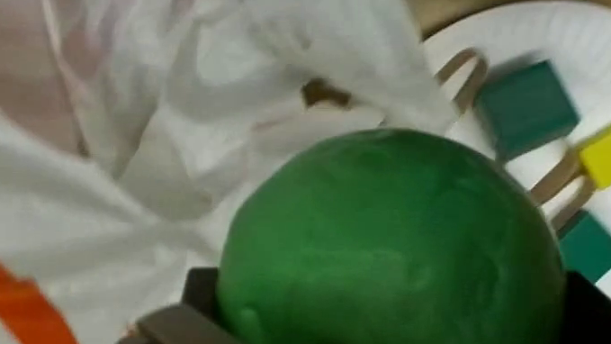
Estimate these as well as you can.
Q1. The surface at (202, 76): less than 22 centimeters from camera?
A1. No.

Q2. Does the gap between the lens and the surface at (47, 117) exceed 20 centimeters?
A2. Yes.

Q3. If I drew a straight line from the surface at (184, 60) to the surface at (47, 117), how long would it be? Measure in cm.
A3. ~9 centimeters.

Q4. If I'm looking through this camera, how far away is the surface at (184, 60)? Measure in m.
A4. ~0.35 meters.

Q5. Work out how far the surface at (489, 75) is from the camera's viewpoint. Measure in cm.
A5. ~38 centimeters.

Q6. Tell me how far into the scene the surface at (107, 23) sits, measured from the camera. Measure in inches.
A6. ~14 inches.

